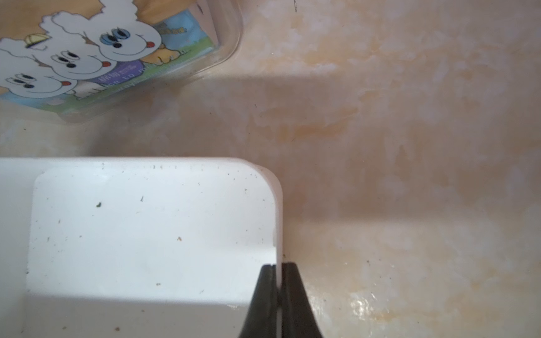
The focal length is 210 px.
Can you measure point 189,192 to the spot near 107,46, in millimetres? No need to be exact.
92mm
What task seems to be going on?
The gripper seems to be gripping or positioned at the edge of a white tray-like container.
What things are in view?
White tray-like container, package with cartoon rabbits, dark gripper, marbled surface
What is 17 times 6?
102
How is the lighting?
The light is soft and a bit dim, with broad shadows across the surface.
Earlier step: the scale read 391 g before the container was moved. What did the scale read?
391 g
